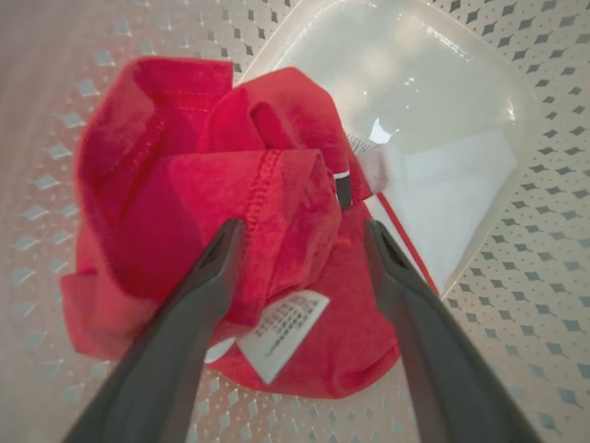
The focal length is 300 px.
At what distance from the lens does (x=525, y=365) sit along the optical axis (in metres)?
0.15

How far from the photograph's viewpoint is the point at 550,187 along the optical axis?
18.3 cm

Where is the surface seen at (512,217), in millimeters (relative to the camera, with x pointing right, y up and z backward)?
(148, 3, -201)

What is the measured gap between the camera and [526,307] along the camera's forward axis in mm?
166

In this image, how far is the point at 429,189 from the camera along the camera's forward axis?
0.680 ft

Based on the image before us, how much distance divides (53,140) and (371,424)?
215mm

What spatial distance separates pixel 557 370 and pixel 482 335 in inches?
1.78

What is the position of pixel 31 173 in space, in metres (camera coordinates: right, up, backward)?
(-0.080, 0.014, -0.088)

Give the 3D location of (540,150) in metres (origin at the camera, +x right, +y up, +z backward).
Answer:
(0.164, 0.047, -0.193)

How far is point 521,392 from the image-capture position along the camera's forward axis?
14.3 cm

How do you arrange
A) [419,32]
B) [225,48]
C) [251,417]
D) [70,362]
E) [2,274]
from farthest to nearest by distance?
[419,32]
[251,417]
[225,48]
[70,362]
[2,274]

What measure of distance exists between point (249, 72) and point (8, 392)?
0.565ft

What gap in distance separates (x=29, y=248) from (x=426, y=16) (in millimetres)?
233

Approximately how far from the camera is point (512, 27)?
0.16 meters

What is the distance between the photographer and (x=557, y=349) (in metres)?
0.14

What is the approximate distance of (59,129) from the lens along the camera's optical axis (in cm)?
9.1

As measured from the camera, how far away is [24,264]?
0.10 metres

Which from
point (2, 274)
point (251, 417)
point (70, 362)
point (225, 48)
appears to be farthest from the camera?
point (251, 417)

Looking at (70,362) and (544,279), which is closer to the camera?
(70,362)

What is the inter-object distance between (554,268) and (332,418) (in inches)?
6.09

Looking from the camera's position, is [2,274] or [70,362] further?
[70,362]

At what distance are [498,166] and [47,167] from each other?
24.8cm

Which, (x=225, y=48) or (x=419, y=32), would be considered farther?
(x=419, y=32)
